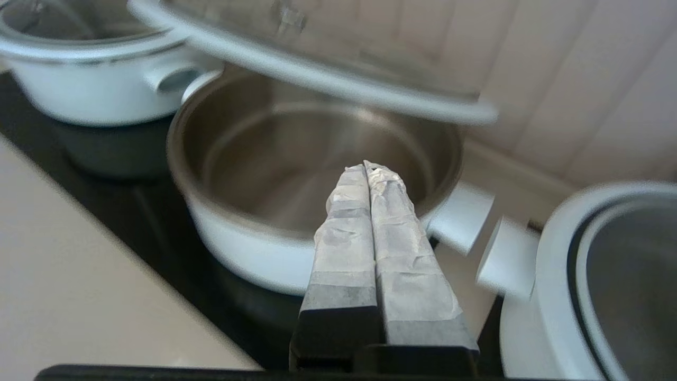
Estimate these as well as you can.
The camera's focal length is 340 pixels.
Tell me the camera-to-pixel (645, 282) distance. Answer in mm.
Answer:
Estimated at 364 mm.
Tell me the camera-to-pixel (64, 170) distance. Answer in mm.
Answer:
Estimated at 475 mm.
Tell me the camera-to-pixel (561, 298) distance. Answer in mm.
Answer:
Estimated at 247 mm.
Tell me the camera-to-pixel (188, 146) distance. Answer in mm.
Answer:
Estimated at 382 mm.
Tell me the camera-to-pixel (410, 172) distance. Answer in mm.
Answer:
Estimated at 458 mm.
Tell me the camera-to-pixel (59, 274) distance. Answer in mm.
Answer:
Estimated at 377 mm.
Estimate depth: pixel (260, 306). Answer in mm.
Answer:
The camera is 359 mm from pixel (260, 306).
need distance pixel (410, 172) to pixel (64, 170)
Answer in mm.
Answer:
Approximately 483 mm.
